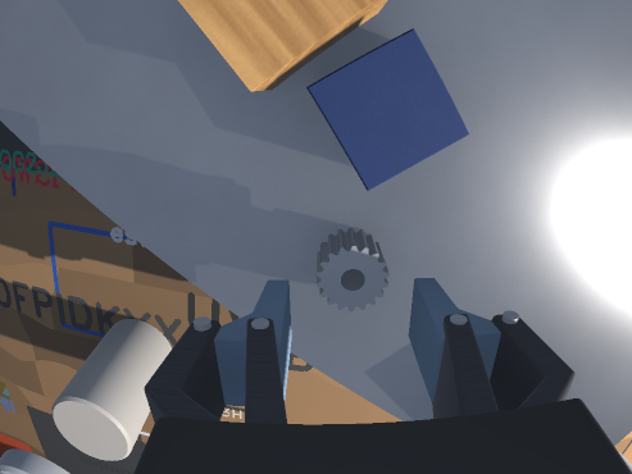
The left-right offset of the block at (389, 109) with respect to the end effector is 0.3 inches right.
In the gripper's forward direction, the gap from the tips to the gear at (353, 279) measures 0.6 inches.
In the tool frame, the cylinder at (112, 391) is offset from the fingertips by 3.2 inches left, 1.0 inches down and 0.7 inches back.
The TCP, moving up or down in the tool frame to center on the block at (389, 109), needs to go 2.5 inches up.
